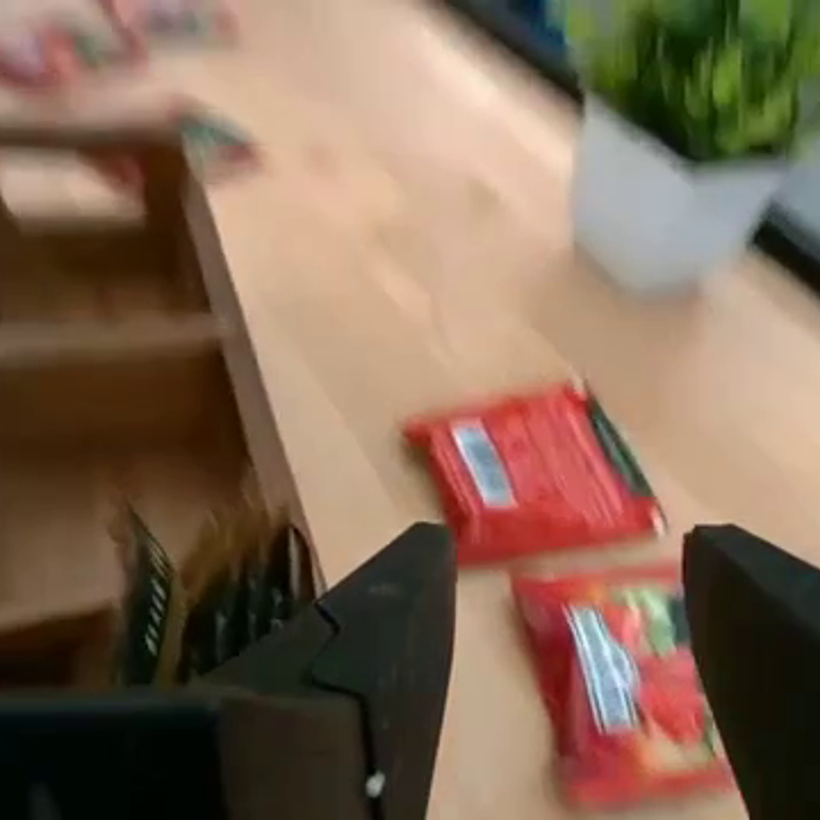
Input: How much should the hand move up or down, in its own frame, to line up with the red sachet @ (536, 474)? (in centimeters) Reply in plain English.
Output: The up/down offset of the red sachet @ (536, 474) from the tool axis, in the gripper frame, is 5.5 cm down.
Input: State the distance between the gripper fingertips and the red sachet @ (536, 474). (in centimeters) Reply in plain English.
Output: Straight-line range from the fingertips to the red sachet @ (536, 474): 14.7 cm.
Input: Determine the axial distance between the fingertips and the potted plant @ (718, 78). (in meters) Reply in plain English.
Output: The approach depth from the fingertips to the potted plant @ (718, 78) is about 0.180 m.
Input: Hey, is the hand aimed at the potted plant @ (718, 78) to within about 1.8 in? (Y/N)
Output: N
